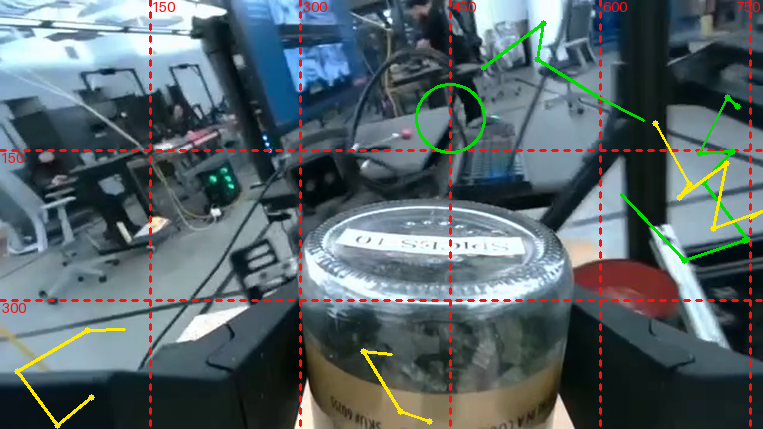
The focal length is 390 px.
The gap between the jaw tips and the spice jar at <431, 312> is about 4.5 cm.
